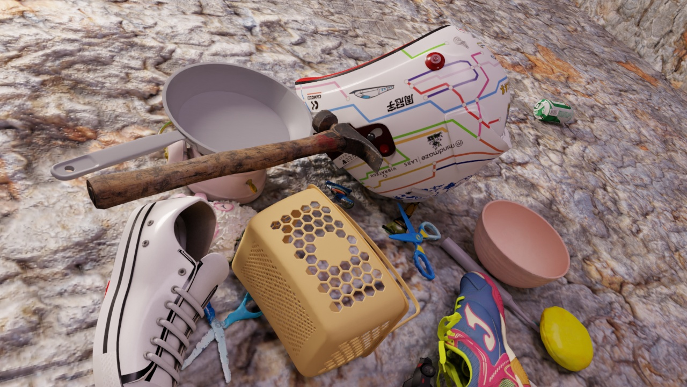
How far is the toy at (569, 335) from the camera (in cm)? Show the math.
Edge pixels: (541, 314), (590, 363)
Actual size ≈ 9.9 cm
Size in pixels = √((590 - 541)² + (363 - 314)²) = 69 px
Focal length ≈ 490 px
Distance from the camera = focal length · actual size / size in pixels = 490 · 9.9 / 69 = 70.3 cm
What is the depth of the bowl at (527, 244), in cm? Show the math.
Edge pixels: (473, 245), (565, 245)
Actual size ≈ 14.4 cm
Size in pixels = 565 - 473 = 92 px
Distance from the camera = focal length · actual size / size in pixels = 490 · 14.4 / 92 = 76.7 cm
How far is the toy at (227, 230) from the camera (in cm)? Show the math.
Edge pixels: (229, 201), (229, 261)
Actual size ≈ 7.4 cm
Size in pixels = 261 - 201 = 60 px
Distance from the camera = focal length · actual size / size in pixels = 490 · 7.4 / 60 = 60.4 cm
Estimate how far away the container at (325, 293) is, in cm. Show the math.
Edge pixels: (270, 205), (370, 353)
Actual size ≈ 20.5 cm
Size in pixels = √((370 - 270)² + (353 - 205)²) = 179 px
Distance from the camera = focal length · actual size / size in pixels = 490 · 20.5 / 179 = 56.1 cm
